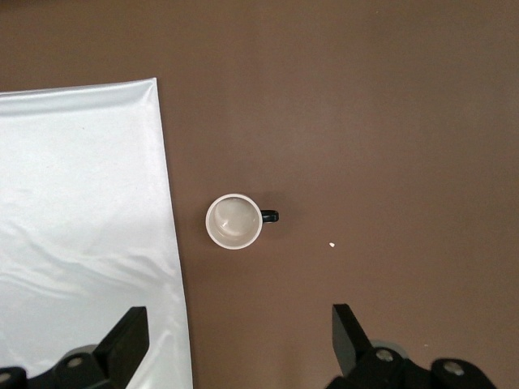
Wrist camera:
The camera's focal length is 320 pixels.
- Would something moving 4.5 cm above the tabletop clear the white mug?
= no
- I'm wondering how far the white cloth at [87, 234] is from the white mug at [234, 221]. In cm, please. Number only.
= 28.5
